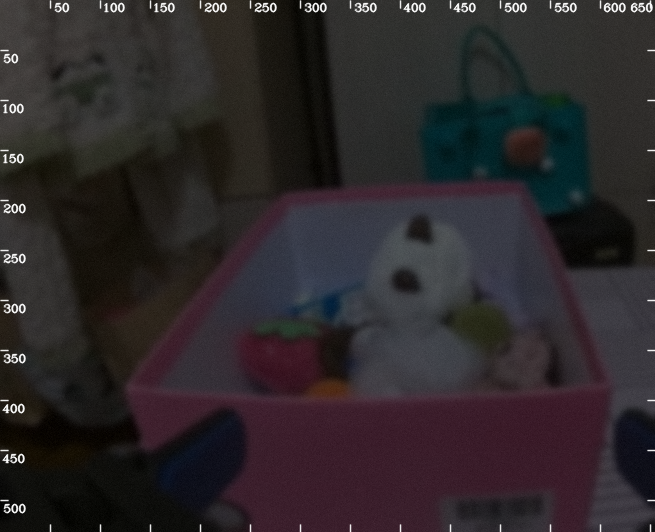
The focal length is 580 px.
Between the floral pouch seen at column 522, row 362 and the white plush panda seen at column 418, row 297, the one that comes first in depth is the floral pouch.
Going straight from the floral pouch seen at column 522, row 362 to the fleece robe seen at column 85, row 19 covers eighty-eight centimetres.
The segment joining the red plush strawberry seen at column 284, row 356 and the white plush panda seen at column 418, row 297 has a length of nine centimetres.
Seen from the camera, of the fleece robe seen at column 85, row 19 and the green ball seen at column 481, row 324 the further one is the fleece robe.
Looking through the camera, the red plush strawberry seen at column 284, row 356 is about thirty-seven centimetres away.
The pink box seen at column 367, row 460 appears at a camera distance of twenty-two centimetres.
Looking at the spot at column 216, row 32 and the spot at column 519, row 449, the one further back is the spot at column 216, row 32.
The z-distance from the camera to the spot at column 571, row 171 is ninety-six centimetres.
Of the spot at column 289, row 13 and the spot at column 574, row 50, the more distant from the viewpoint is the spot at column 289, row 13.
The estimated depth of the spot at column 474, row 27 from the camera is one hundred five centimetres.
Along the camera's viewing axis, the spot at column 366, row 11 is one hundred six centimetres out.
